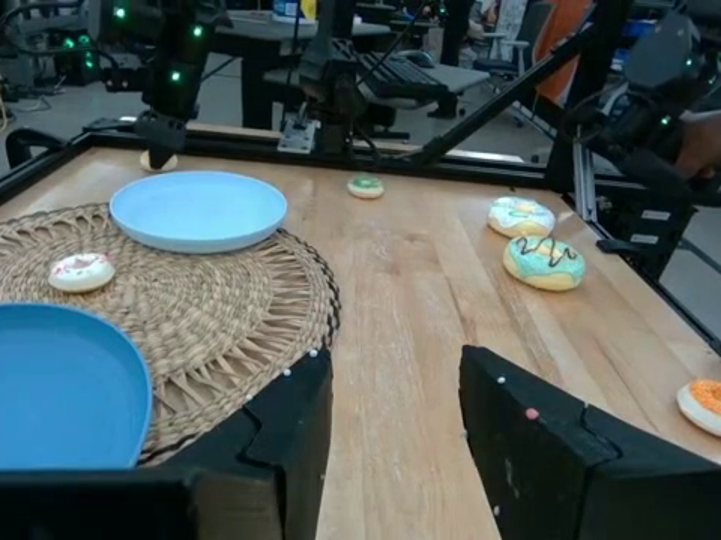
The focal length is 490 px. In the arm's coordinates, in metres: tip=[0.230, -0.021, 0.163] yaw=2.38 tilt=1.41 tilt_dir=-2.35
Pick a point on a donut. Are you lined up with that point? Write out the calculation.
Donut: pixel (718, 407)
Where the gripper would land if lowered vertically: below the picture
Offset right in the picture ≈ 0.269 m
Offset up in the picture ≈ 0.165 m
Picture right, in the arm's axes = (cos(yaw), sin(yaw)) = (cos(2.38), sin(2.38)) = (-0.724, 0.690)
Picture up, in the arm's axes = (-sin(yaw), cos(yaw)) = (-0.690, -0.724)
Move = offset right × picture right + offset up × picture up = 0.269 × (-0.724, 0.690) + 0.165 × (-0.690, -0.724) = (-0.309, 0.066) m
Goal = tip + move = (0.230, -0.021) + (-0.309, 0.066) = (-0.079, 0.045) m
Length of the move = √((-0.309)² + 0.066²) = 0.316 m
Lined up (within 0.02 m)? 0.316 ≥ 0.02, so no
